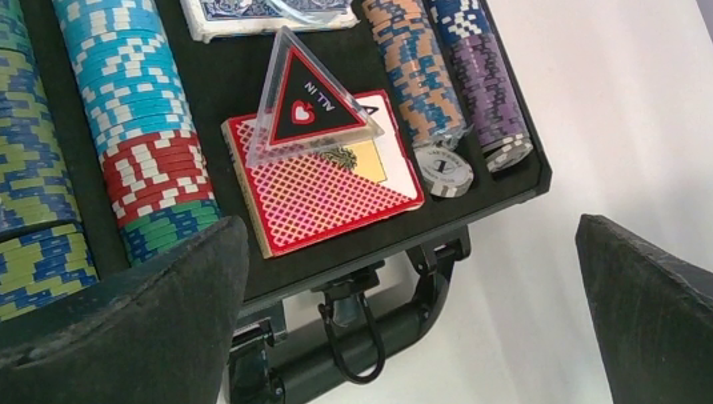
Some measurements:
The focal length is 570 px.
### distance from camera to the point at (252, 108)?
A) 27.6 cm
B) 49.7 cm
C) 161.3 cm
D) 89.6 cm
A

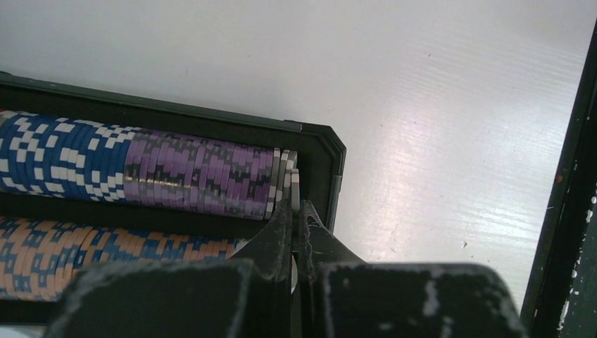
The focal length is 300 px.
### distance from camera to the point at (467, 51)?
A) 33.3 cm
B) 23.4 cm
B

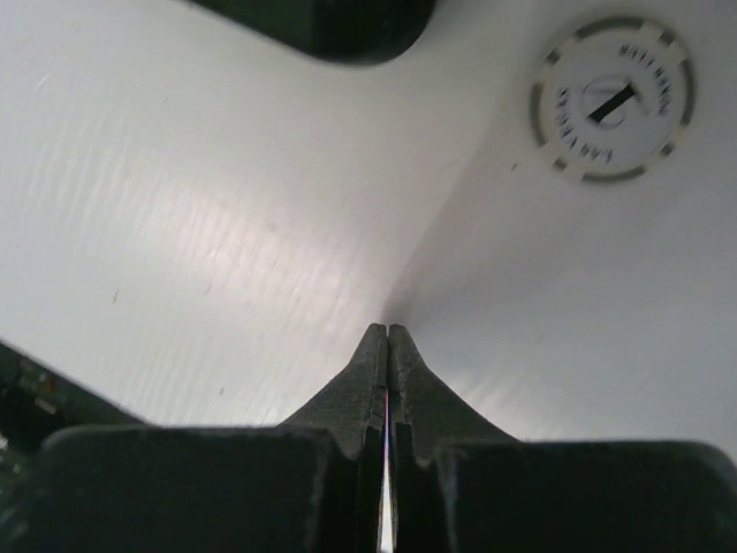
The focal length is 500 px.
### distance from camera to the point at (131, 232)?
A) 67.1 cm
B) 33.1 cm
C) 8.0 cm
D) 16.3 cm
D

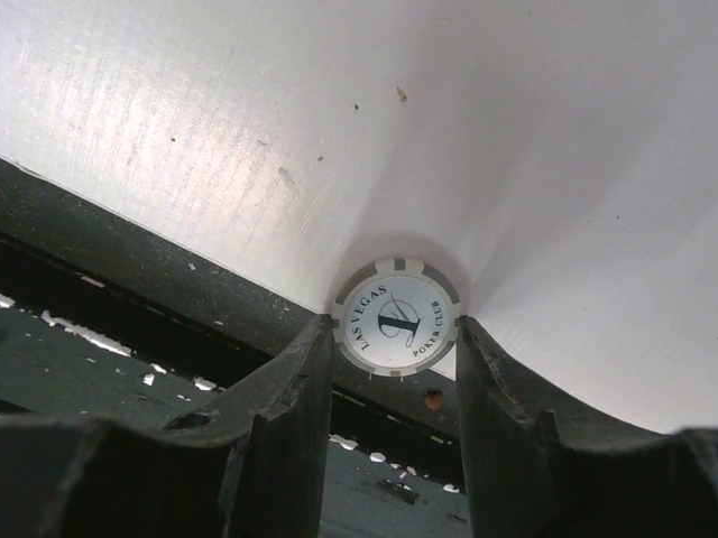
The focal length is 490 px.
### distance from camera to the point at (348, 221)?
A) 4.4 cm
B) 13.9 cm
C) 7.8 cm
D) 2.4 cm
B

